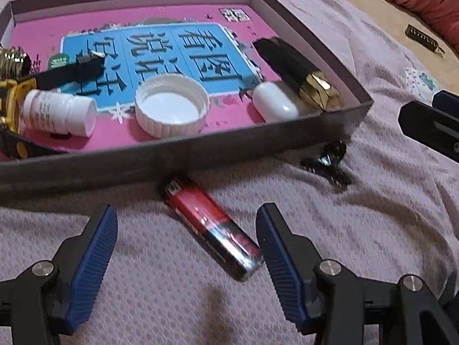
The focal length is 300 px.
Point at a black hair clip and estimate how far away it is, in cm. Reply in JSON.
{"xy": [328, 162], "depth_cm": 19.8}
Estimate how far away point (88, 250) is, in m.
0.084
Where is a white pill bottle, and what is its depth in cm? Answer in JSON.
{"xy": [57, 111], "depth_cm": 17.0}
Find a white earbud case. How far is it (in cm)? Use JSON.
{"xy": [272, 101], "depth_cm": 20.5}
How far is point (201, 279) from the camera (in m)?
0.147
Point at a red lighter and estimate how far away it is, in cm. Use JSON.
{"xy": [214, 223], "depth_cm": 16.9}
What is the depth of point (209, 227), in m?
0.166
